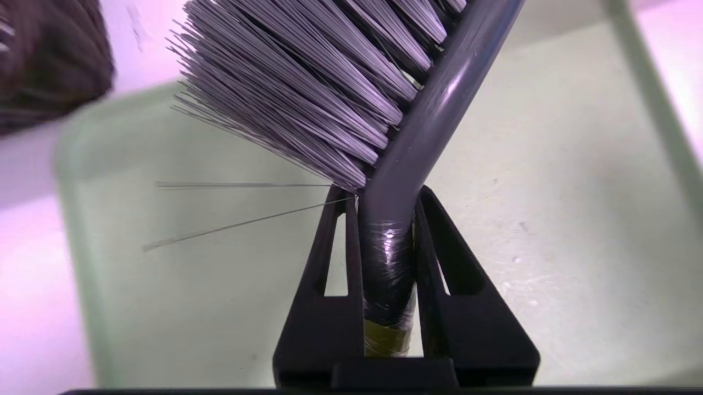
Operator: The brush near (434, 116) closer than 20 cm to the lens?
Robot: yep
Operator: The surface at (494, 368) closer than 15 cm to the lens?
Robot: yep
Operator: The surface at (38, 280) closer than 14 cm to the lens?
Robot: nope
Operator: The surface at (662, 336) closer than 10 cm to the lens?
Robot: nope
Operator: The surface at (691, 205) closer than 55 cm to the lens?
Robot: yep
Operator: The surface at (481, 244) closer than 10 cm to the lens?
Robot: nope
